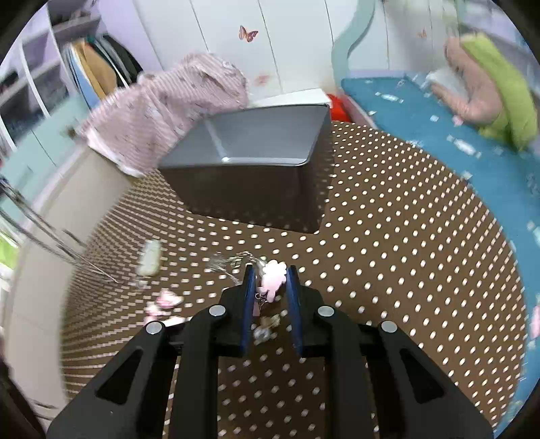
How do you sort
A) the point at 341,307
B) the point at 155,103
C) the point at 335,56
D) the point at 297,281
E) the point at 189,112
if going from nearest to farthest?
1. the point at 297,281
2. the point at 341,307
3. the point at 155,103
4. the point at 189,112
5. the point at 335,56

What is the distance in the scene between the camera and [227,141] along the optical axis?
23.6 cm

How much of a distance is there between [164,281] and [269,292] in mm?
106

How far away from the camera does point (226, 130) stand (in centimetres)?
22.2

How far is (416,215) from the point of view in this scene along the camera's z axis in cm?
14.7

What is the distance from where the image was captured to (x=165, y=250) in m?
0.20

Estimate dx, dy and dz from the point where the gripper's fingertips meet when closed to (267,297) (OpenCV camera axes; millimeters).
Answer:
(-3, 15, 2)

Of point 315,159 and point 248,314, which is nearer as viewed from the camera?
point 248,314

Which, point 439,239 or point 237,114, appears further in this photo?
point 237,114

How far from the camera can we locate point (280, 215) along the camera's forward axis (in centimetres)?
16.2

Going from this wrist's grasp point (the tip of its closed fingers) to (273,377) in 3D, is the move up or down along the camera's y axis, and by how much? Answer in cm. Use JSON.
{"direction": "down", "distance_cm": 6.4}

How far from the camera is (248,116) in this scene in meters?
0.20

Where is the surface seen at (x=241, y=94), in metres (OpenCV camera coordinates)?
(-0.155, -0.680, 0.978)

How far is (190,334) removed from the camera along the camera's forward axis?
6.2 cm

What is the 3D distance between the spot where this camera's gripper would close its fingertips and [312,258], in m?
0.04

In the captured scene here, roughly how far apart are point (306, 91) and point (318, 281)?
4.587ft

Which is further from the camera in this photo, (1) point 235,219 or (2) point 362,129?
(2) point 362,129

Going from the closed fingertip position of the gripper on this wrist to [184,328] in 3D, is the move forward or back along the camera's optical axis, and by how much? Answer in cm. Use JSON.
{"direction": "back", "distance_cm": 6.4}

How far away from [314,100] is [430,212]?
1147 millimetres

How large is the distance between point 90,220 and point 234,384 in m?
0.96

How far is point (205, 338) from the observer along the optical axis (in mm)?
61

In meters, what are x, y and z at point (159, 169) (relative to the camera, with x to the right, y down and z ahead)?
(-0.103, -0.047, 0.171)

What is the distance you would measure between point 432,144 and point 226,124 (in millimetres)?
785

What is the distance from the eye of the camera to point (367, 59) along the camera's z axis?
3.168 ft

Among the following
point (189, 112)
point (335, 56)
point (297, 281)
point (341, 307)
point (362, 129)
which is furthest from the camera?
point (335, 56)

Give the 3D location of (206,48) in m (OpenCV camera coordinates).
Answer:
(-0.406, -1.104, 0.959)

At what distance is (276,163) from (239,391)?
0.493 ft
